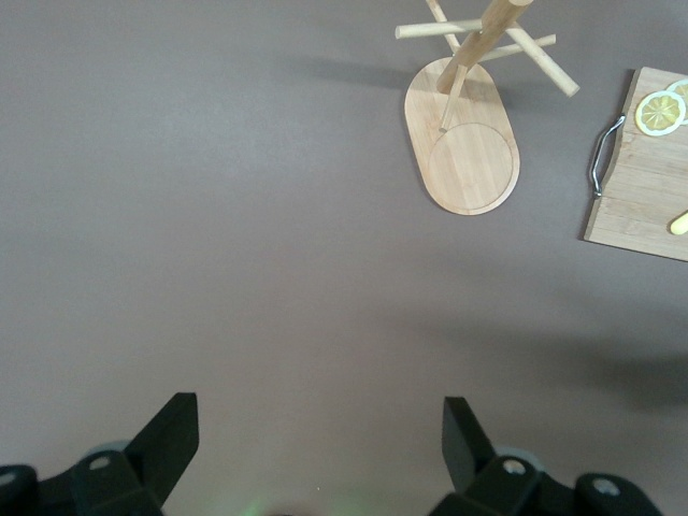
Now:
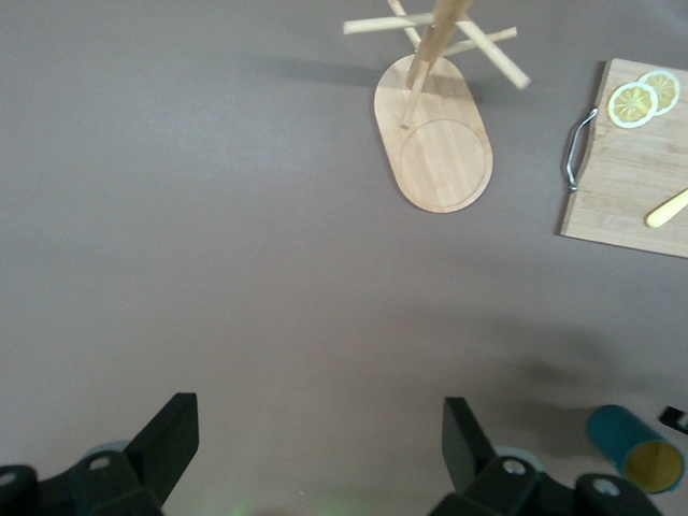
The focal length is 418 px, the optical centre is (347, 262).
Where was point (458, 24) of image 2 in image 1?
[508, 31]
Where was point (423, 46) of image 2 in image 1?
[463, 51]
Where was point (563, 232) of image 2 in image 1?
[587, 237]
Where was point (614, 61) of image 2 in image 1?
[643, 70]
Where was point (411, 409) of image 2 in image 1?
[430, 408]
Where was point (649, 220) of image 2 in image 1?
[673, 227]
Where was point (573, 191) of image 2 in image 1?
[598, 197]
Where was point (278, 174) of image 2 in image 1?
[307, 173]
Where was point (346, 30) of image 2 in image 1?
[398, 34]
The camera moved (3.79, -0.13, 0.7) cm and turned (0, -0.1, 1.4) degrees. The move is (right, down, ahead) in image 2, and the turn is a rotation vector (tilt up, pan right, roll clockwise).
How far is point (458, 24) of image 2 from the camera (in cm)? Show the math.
In image 1: (508, 31)
Lens distortion: small
Without the rotation = (508, 31) rotated by (0, 0.1, -1.4) degrees = (503, 27)
Shift in x = 503 - 458 = 45 px
Pixels from centre = 503 - 347 = 156 px
Depth = (focal length × move right - pixels from centre × move ahead) / shift = (418 × 3.79 - 156 × 0.7) / 45 = (1584.22 - 109.2) / 45 = 1475.02 / 45 = 32.8 cm
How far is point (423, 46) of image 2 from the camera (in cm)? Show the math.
In image 1: (463, 51)
Lens distortion: small
Without the rotation = (463, 51) rotated by (0, 0.1, -1.4) degrees = (459, 48)
Shift in x = 459 - 423 = 36 px
Pixels from centre = 459 - 347 = 112 px
Depth = (focal length × move right - pixels from centre × move ahead) / shift = (418 × 3.79 - 112 × 0.7) / 36 = (1584.22 - 78.4) / 36 = 1505.82 / 36 = 41.8 cm
